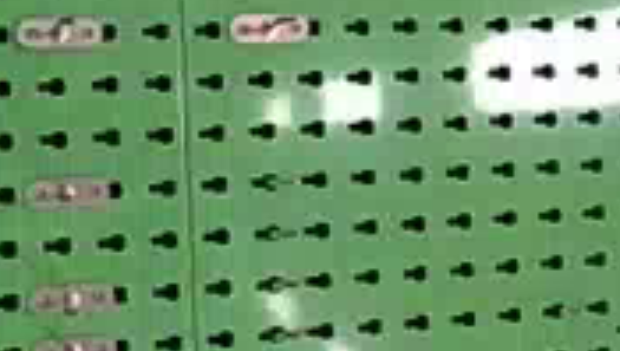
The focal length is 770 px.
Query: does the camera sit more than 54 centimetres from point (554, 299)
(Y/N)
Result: Y
